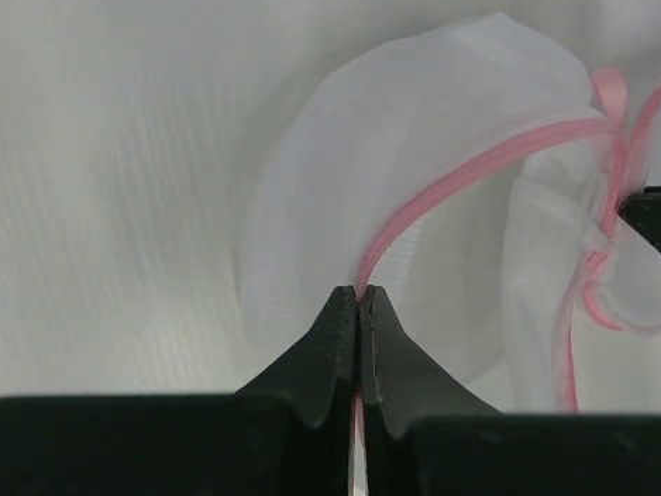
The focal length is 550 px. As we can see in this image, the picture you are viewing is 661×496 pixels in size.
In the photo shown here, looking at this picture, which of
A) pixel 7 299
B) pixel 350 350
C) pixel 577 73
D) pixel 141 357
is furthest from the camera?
pixel 577 73

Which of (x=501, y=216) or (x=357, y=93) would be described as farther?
(x=501, y=216)

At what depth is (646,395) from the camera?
334 mm

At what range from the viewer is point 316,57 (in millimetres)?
225

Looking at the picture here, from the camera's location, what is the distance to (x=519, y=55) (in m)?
0.248

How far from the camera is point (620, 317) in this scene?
0.304m

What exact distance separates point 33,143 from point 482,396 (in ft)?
0.788

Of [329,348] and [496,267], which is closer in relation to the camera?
[329,348]

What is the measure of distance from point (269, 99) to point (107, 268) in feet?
0.306

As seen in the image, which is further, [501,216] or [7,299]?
[501,216]

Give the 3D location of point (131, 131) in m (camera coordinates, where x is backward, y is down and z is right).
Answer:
(-0.212, -0.045, -0.076)

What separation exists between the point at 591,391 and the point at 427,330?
12.4 centimetres

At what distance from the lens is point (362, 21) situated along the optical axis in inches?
8.96

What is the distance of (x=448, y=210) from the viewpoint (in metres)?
0.253

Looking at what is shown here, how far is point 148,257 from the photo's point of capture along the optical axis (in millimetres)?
225

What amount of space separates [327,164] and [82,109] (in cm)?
9.6

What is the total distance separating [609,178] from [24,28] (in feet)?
0.834

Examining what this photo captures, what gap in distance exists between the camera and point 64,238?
0.214 m

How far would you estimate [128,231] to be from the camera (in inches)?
8.67

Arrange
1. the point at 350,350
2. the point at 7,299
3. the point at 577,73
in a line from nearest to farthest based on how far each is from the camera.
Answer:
the point at 350,350
the point at 7,299
the point at 577,73

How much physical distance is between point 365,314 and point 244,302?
0.129 m

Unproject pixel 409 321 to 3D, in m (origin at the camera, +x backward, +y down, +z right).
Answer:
(-0.263, 0.035, 0.038)

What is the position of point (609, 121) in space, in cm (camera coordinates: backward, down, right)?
(-25.9, -6.1, 13.6)
